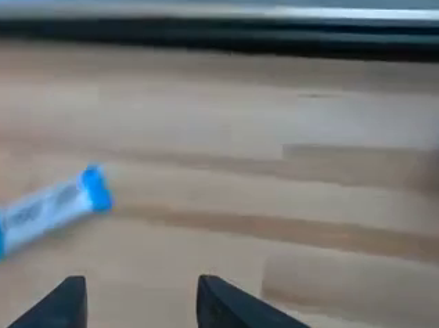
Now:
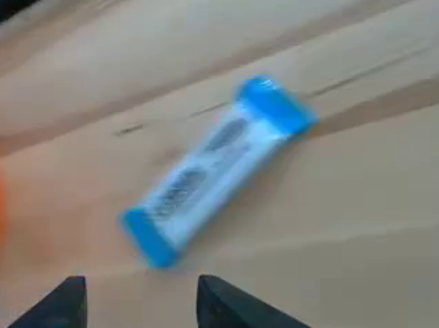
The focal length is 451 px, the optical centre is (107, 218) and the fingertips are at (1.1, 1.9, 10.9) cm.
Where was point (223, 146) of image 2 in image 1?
[60, 198]
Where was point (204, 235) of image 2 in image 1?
[26, 250]
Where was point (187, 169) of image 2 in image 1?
[34, 203]
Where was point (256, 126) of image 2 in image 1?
[82, 194]
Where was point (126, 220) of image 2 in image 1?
out of view
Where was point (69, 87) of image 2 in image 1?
out of view
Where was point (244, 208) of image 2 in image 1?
[59, 242]
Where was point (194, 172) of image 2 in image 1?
[37, 206]
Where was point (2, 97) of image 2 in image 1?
out of view
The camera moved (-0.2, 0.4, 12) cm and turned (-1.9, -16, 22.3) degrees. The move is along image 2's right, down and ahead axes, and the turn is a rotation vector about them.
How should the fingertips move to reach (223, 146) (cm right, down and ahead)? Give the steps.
In image 1: (60, 198)
Lens distortion: small
Corrected for the turn = (60, 198) rotated by (1.9, 16, -22.3) degrees = (177, 178)
Disparity in x = 177 - 223 = -46 px
Pixels from centre = 177 - 107 = 70 px
Depth = (focal length · move right - pixels from centre · move ahead) / disparity = (451 · (-0.2) - 70 · 12) / (-46) = (-90.2 - 840) / (-46) = -930.2 / (-46) = 20.2 cm
Right of the camera = (x - centre x) · depth / focal length = (223 - 107) · 20.2 / 451 = 5.2 cm
Down from the camera = (y - centre y) · depth / focal length = (146 - 218) · 20.2 / 451 = -3.2 cm
Offset = (right, down, depth) - fingertips = (5.2, -3.2, 20.2) - (1.1, 1.9, 10.9) = (4.1, -5.1, 9.3) cm
Is that point where the fingertips would close? no
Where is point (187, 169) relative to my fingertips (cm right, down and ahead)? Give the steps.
In image 1: (34, 203)
Lens distortion: small
Corrected for the turn = (34, 203) rotated by (1.9, 16, -22.3) degrees = (155, 193)
Disparity in x = 155 - 187 = -32 px
Pixels from centre = 155 - 107 = 48 px
Depth = (focal length · move right - pixels from centre · move ahead) / disparity = (451 · (-0.2) - 48 · 12) / (-32) = (-90.2 - 576) / (-32) = -666.2 / (-32) = 20.8 cm
Right of the camera = (x - centre x) · depth / focal length = (187 - 107) · 20.8 / 451 = 3.7 cm
Down from the camera = (y - centre y) · depth / focal length = (169 - 218) · 20.8 / 451 = -2.3 cm
Offset = (right, down, depth) - fingertips = (3.7, -2.3, 20.8) - (1.1, 1.9, 10.9) = (2.6, -4.2, 9.9) cm
Is that point where the fingertips would close? no
